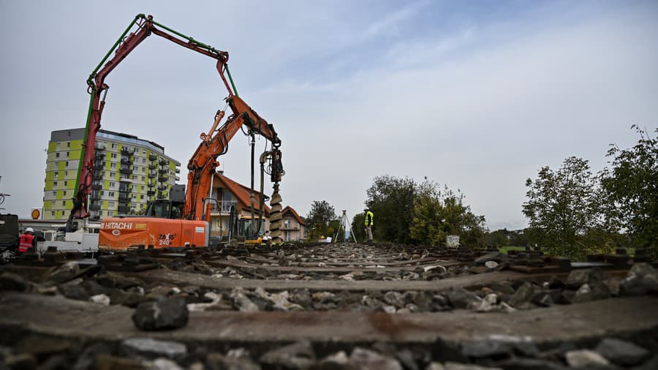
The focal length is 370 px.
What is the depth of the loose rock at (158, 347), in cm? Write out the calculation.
Opposite edges: (121, 343), (187, 352)
Actual span ≈ 26.9 cm
Apparent span = √((187 − 121)² + (352 − 343)²) = 67 px
Depth = focal length × actual span ÷ apparent span = 370 × 26.9 ÷ 67 = 148.6 cm
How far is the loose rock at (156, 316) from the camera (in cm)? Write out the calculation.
Opposite edges: (131, 317), (189, 311)
Actual span ≈ 26.4 cm
Apparent span = √((189 − 131)² + (317 − 311)²) = 58 px
Depth = focal length × actual span ÷ apparent span = 370 × 26.4 ÷ 58 = 168.4 cm
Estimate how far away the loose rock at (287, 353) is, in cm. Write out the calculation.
Opposite edges: (260, 363), (313, 348)
Actual span ≈ 21.0 cm
Apparent span = √((313 − 260)² + (363 − 348)²) = 55 px
Depth = focal length × actual span ÷ apparent span = 370 × 21.0 ÷ 55 = 141.3 cm
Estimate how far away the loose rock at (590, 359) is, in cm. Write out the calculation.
Opposite edges: (566, 361), (608, 360)
Actual span ≈ 15.7 cm
Apparent span = √((608 − 566)² + (361 − 360)²) = 42 px
Depth = focal length × actual span ÷ apparent span = 370 × 15.7 ÷ 42 = 138.3 cm
